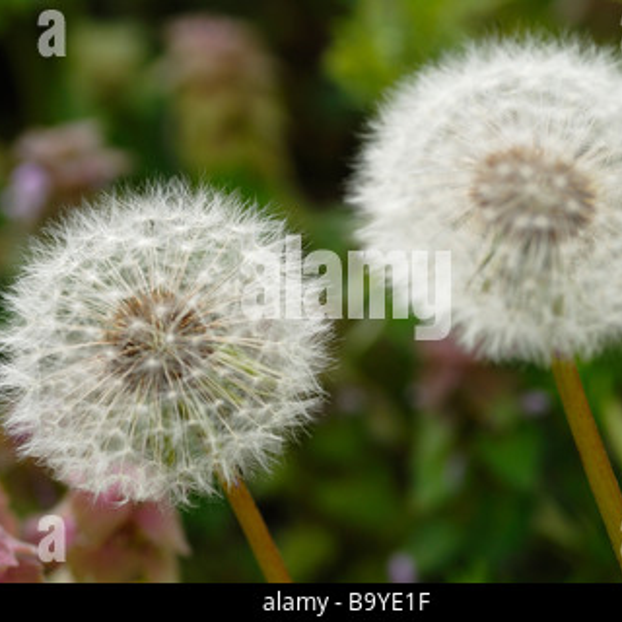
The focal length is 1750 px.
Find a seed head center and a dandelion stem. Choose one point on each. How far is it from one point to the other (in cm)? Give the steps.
Seed head center: at (533, 197), depth ≈ 22.1 cm
Dandelion stem: at (597, 467), depth ≈ 21.3 cm
Difference in the image plane ≈ 3.4 cm
Depth difference = 22.1 - 21.3 = 0.8 cm
Total distance = sqrt(difference in the image plane^2 + depth difference^2) = sqrt(3.4^2 + 0.8^2) = 3.5 cm
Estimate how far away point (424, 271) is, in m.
0.233
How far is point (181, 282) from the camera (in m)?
0.223
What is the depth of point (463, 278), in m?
0.225
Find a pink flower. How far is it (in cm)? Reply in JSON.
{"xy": [119, 539], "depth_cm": 23.3}
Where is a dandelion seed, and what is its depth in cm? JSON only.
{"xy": [539, 193], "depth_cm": 22.1}
